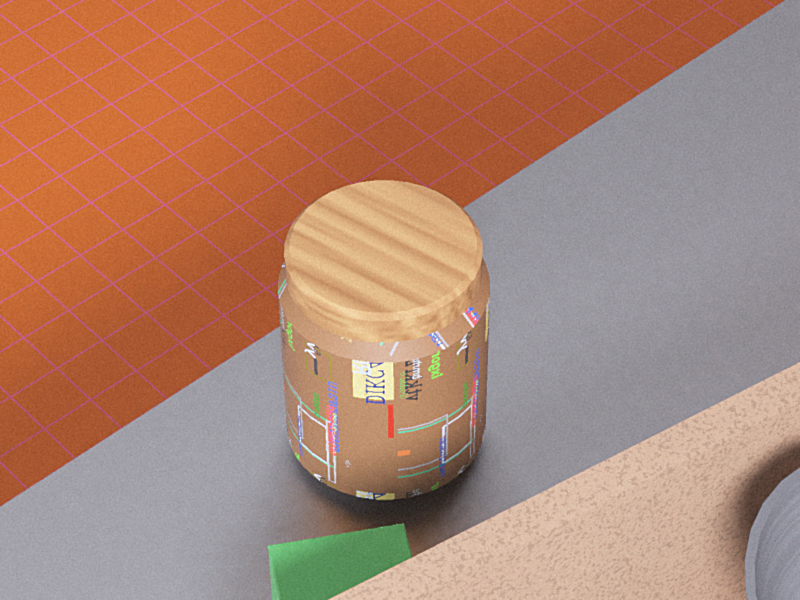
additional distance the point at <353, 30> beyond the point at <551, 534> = 133.7 centimetres
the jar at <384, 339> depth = 79.1 centimetres
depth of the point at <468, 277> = 79.6 centimetres
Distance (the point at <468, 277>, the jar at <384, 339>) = 3.7 centimetres
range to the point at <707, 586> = 77.7 centimetres
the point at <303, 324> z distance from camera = 80.4 centimetres
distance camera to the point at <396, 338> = 79.1 centimetres
